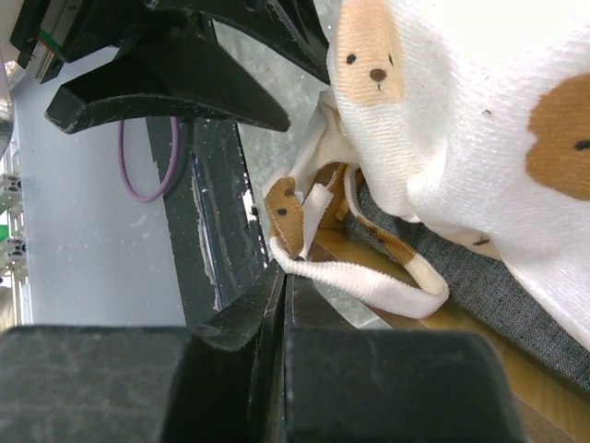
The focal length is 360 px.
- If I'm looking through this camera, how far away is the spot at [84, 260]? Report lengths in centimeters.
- It's 49.4 cm away.
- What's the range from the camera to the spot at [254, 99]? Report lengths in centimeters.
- Depth: 19.6 cm.
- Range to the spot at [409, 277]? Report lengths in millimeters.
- About 162 mm from the camera.
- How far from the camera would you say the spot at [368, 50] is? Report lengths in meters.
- Somewhere near 0.109 m.
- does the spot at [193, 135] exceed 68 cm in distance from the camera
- No
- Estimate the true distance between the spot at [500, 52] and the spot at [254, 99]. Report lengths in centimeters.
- 14.3 cm
